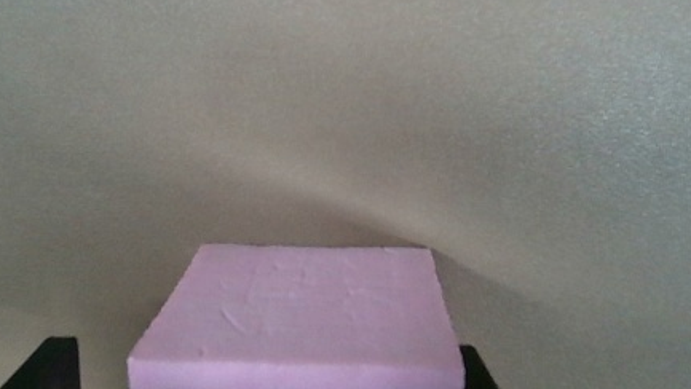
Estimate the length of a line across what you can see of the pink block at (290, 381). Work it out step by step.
Physical size ≈ 6.2 cm
Edges: (130, 381), (463, 381)
Size in pixels = 463 - 130 = 333 px
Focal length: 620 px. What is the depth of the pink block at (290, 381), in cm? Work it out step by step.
Depth = focal length * physical size / size in pixels = 620 * 6.2 / 333 = 11.5 cm
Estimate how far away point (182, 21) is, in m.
0.162
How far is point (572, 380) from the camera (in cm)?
17.5
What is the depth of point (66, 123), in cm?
17.1
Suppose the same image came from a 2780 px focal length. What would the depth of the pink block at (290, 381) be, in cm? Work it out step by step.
Depth = focal length * physical size / size in pixels = 2780 * 6.2 / 333 = 51.8 cm
